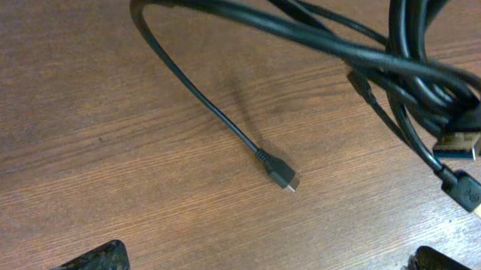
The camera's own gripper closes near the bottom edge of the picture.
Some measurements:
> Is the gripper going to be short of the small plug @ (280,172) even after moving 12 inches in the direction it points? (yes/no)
no
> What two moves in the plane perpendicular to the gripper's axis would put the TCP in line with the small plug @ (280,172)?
0.2 inches right, 2.7 inches down
